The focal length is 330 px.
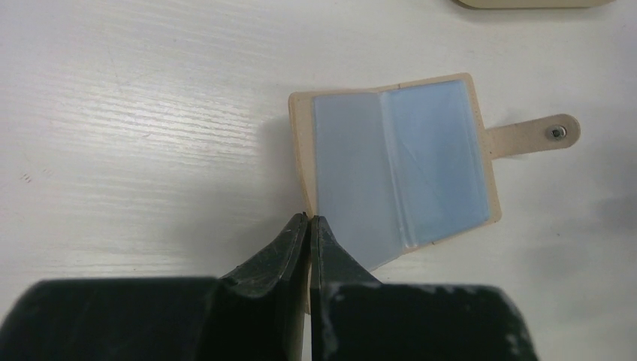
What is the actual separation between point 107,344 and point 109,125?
0.153 meters

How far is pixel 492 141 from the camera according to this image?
21.7 cm

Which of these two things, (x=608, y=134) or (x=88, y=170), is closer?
(x=88, y=170)

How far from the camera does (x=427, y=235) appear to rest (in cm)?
19.5

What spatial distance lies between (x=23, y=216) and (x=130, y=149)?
0.052 meters

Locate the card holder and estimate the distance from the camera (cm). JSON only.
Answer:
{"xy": [398, 161], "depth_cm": 18.0}

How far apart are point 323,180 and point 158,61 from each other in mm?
101

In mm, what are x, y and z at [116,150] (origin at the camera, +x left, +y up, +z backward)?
(99, 16, -154)

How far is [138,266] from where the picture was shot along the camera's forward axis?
0.159 metres

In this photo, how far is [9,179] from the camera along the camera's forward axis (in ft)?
0.463

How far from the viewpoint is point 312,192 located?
6.00 inches

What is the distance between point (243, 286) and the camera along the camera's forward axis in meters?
0.071

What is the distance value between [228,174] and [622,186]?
328mm

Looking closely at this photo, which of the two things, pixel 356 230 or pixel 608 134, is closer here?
pixel 356 230

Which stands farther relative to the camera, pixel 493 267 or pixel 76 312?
pixel 493 267

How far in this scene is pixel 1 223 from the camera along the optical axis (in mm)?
141

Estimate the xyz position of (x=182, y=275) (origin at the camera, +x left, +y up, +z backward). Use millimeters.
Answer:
(72, -47, -165)

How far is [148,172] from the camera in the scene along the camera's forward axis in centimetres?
15.9
